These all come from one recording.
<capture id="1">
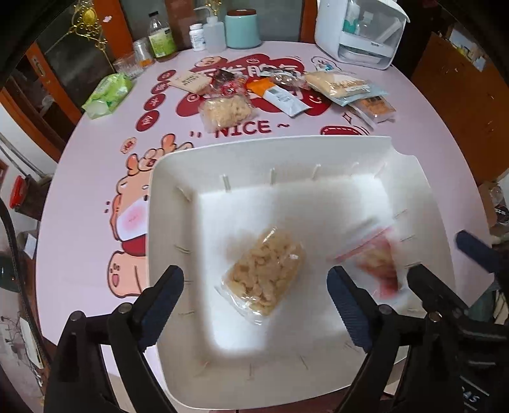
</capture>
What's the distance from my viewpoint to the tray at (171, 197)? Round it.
about 21 centimetres
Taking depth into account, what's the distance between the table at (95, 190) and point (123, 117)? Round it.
about 19 centimetres
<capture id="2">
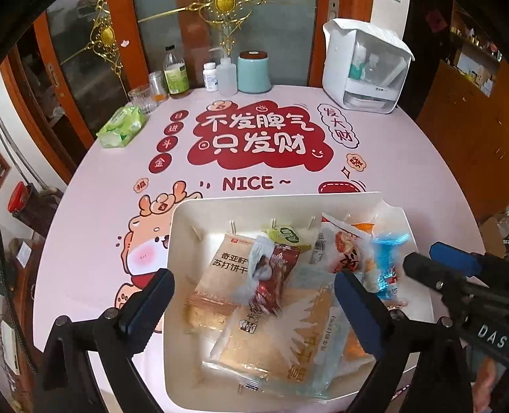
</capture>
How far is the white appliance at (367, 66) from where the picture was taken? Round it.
about 43 centimetres
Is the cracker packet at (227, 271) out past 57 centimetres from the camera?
no
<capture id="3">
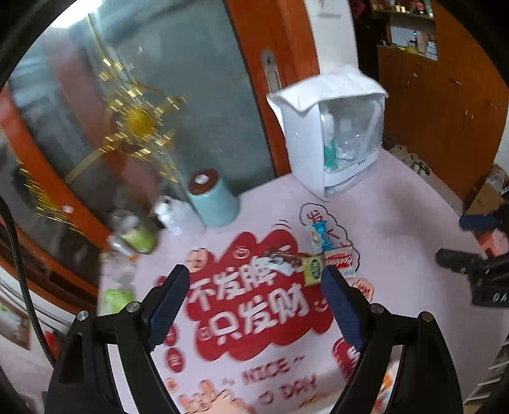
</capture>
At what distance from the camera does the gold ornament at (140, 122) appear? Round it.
about 36 centimetres
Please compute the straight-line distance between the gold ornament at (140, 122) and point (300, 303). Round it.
about 53 centimetres
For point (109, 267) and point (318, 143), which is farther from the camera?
point (109, 267)
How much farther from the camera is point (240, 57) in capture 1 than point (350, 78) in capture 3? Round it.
10 centimetres
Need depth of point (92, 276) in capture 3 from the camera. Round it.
about 67 centimetres
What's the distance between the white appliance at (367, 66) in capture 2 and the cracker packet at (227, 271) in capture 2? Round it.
about 65 centimetres
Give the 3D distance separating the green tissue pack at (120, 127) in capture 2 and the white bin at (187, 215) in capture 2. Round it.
about 41 centimetres
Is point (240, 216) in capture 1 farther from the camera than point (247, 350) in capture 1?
yes
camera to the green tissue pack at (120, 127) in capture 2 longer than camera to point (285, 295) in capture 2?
yes
